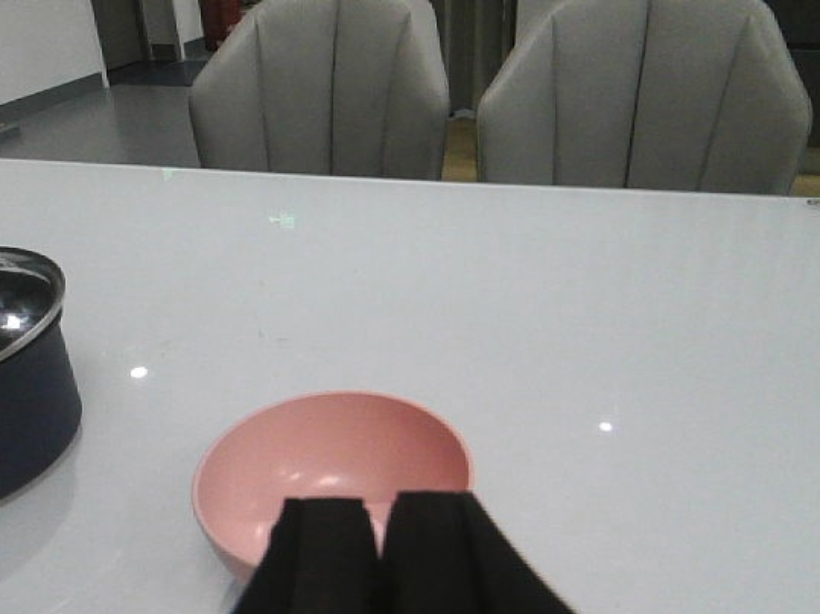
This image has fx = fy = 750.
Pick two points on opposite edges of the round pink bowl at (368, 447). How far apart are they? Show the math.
Physical size ≈ 13.6 cm
Opposite edges: (194, 511), (458, 436)
Size in the image = √((458 - 194)² + (511 - 436)²) = 274 px
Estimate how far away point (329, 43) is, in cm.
133.0
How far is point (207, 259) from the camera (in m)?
0.734
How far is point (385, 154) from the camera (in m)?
1.311
